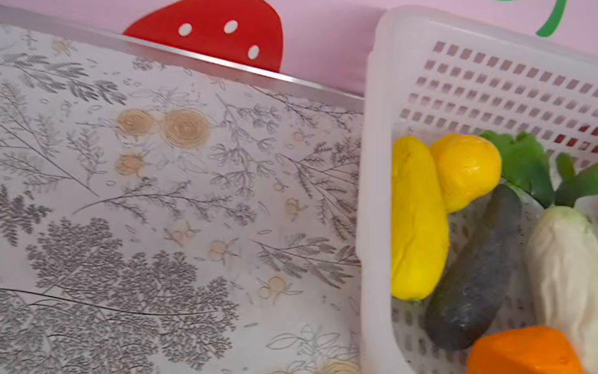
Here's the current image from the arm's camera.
what depth is pixel [590, 359] at
I need it in millimetres. No need to be exact.
Answer:
Roughly 291 mm.
am i right that pixel [10, 316] is further from camera than pixel [121, 14]
Answer:
No.
What's the depth of pixel [10, 270] in this frame, in millimetres? No need to be exact.
Answer:
Roughly 259 mm.
For this image, determine the depth of pixel [176, 232]. I need it in millimetres. No need to be exact.
Answer:
Roughly 304 mm.
What depth does the camera see pixel [529, 253] at, in millimetres? No need to be exact.
Answer:
Roughly 352 mm.
